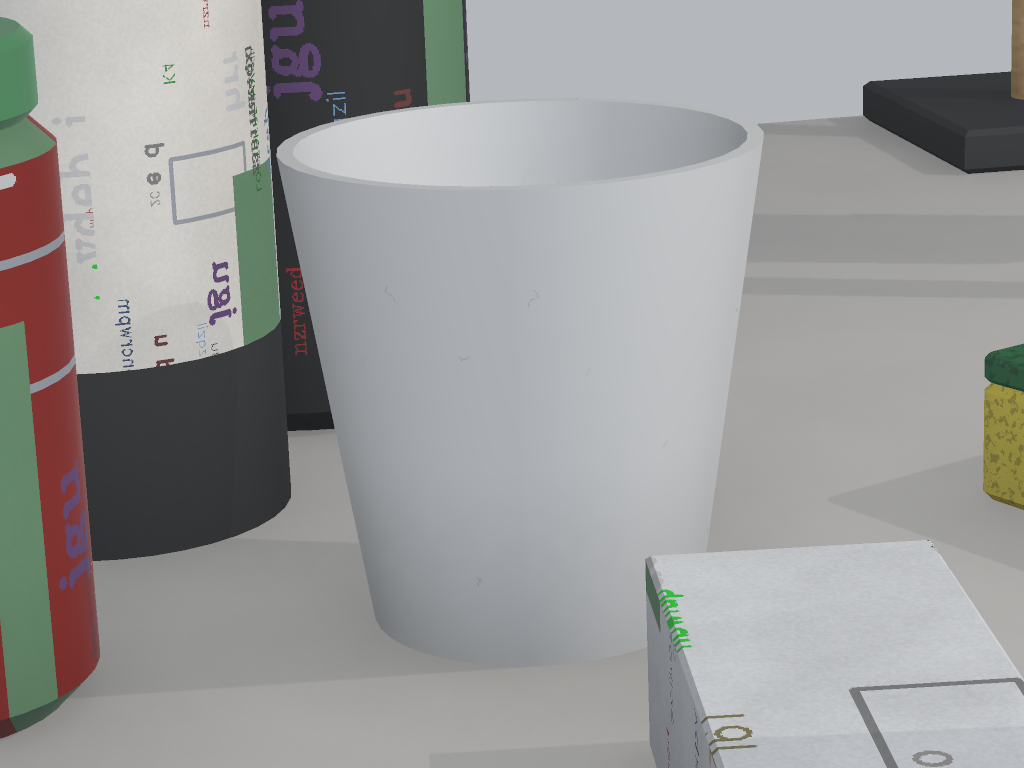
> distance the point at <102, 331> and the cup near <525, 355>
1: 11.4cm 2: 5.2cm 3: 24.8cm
1: 11.4cm
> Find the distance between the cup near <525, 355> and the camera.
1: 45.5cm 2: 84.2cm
1: 45.5cm
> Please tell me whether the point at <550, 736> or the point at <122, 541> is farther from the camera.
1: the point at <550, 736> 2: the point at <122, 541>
2: the point at <122, 541>
